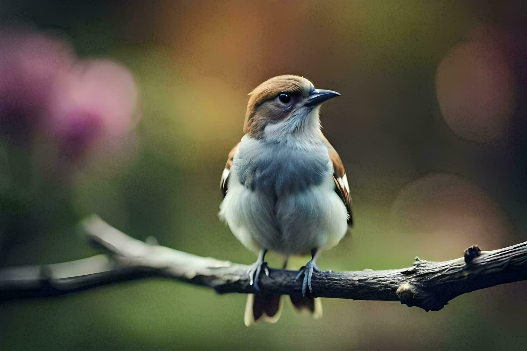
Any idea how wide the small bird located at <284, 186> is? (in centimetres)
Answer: 5.9 centimetres.
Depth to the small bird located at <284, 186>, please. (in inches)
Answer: 13.0 inches.
